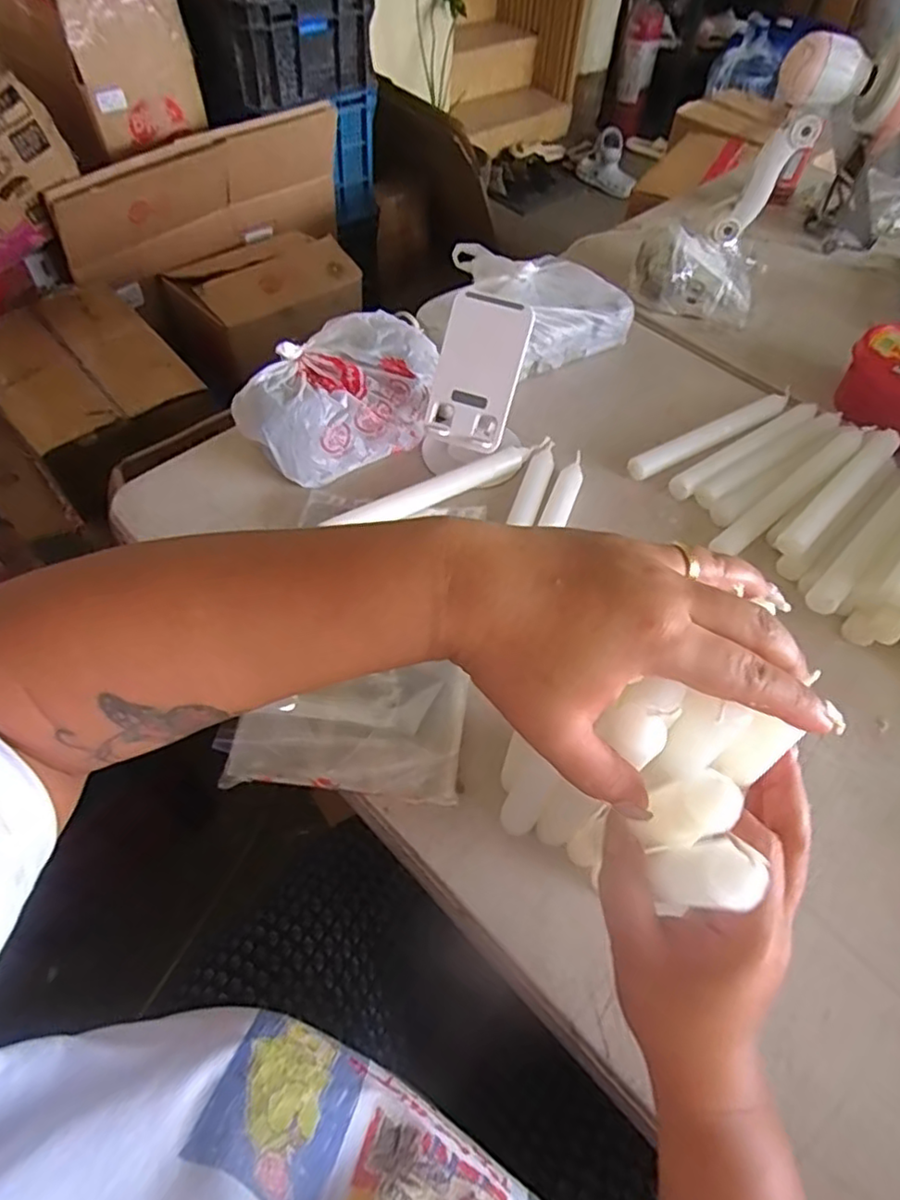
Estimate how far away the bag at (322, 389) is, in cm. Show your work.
Edges: (241, 433), (437, 349)
Physical span ≈ 19.0 cm
Span in pixels = √((437 − 241)² + (433 − 349)²) = 213 px
Focal length ≈ 620 px
Depth = focal length × physical span ÷ span in pixels = 620 × 19.0 ÷ 213 = 55.3 cm
